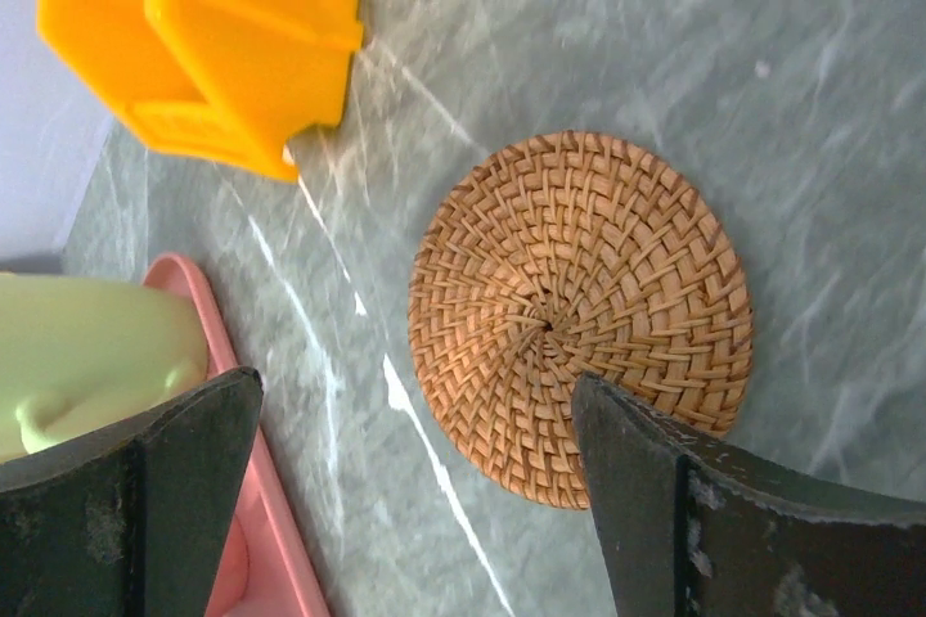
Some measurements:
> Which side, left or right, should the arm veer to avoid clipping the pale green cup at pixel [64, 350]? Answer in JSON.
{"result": "right"}
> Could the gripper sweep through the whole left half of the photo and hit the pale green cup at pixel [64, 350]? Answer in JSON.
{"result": "yes"}
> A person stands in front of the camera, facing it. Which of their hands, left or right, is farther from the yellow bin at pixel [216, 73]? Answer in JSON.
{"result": "left"}
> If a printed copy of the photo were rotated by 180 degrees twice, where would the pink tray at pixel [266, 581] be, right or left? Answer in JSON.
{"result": "left"}
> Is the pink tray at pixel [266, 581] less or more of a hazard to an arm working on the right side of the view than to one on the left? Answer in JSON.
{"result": "less"}
